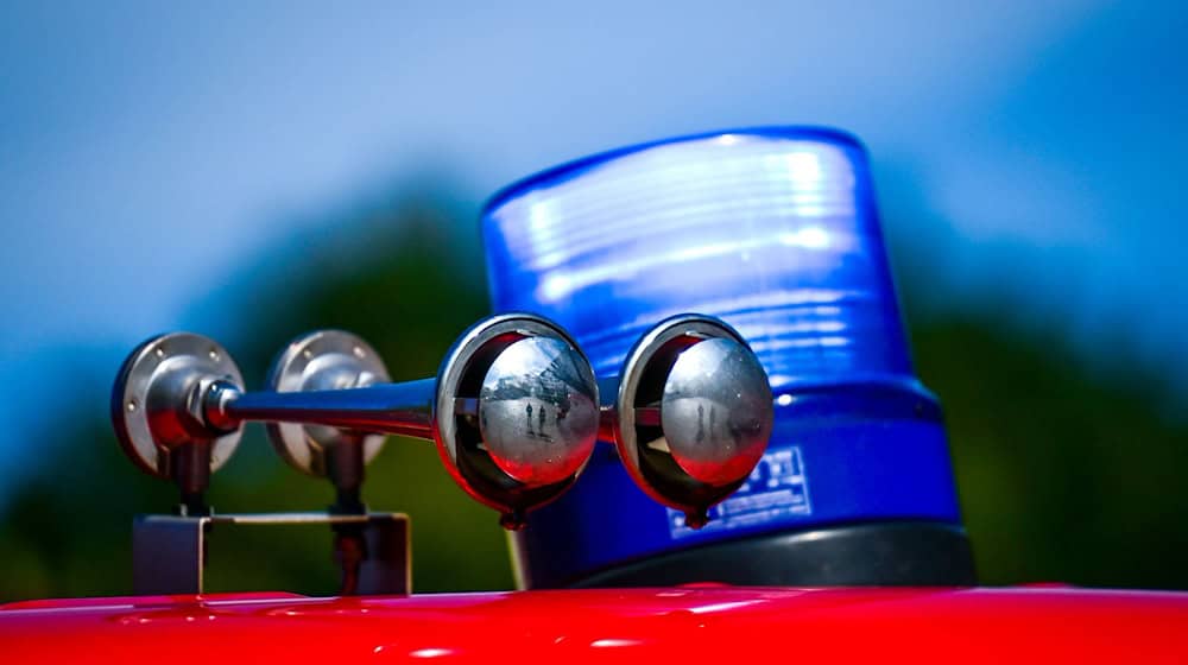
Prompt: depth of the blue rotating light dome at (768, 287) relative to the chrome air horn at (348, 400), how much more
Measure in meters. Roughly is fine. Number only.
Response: 0.2

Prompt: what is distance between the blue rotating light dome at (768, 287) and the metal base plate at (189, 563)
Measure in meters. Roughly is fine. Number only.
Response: 0.4

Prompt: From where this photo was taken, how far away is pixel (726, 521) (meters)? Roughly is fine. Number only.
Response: 1.2

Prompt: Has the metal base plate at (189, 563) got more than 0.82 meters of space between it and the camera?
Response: yes

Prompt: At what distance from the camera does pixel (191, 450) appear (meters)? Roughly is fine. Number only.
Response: 1.2

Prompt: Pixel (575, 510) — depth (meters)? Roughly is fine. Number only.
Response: 1.3

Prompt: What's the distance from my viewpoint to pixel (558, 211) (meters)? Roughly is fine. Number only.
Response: 1.3

